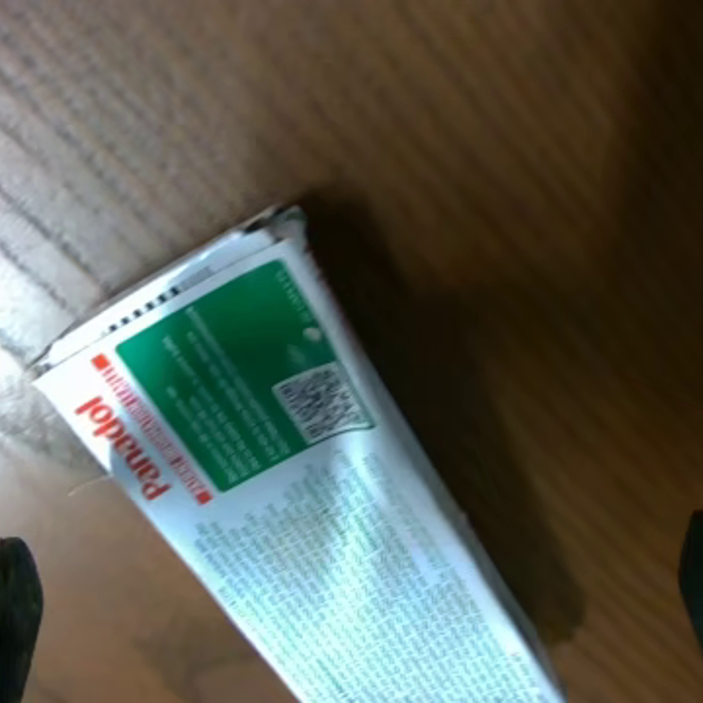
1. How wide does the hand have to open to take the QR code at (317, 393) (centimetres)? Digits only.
1.2
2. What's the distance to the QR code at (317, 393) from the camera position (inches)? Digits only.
4.3
